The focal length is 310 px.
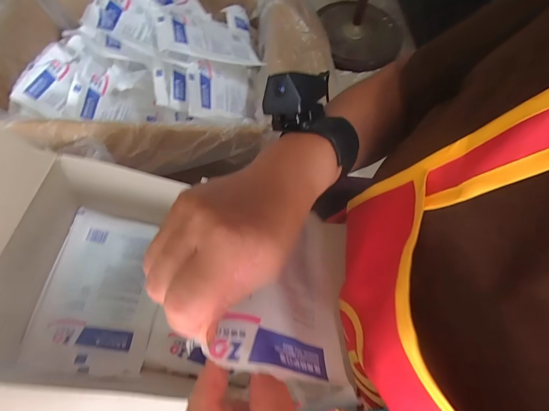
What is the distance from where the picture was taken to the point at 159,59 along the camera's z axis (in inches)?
21.24

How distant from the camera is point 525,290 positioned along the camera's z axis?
14.8cm

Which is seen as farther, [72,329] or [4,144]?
[72,329]

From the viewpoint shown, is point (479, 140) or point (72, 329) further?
point (72, 329)

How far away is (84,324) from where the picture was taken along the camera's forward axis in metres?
0.376

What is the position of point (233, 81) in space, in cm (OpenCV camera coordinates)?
(-8.0, -24.4, 60.4)

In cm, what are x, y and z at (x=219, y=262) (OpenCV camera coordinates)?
(-2.8, 2.9, 15.4)

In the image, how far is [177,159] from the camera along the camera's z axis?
0.548m

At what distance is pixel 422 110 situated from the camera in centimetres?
26.1

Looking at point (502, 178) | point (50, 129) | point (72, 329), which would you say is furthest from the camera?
point (50, 129)

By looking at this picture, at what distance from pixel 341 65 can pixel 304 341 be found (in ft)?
4.503

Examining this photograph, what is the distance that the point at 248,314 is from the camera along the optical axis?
198mm

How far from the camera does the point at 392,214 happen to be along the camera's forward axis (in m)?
0.212

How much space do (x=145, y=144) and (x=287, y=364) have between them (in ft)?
1.512

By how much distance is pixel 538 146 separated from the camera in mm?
142

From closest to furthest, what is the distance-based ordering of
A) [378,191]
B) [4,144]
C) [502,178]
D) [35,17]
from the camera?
1. [502,178]
2. [378,191]
3. [4,144]
4. [35,17]

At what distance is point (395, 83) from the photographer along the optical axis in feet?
0.926

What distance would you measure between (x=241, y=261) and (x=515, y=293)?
0.138 meters

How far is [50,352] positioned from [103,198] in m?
0.184

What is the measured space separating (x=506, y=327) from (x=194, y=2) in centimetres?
80.0

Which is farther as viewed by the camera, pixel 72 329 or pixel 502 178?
pixel 72 329

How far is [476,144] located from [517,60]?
0.063 m

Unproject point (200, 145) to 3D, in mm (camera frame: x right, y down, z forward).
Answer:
(-129, -104, 534)
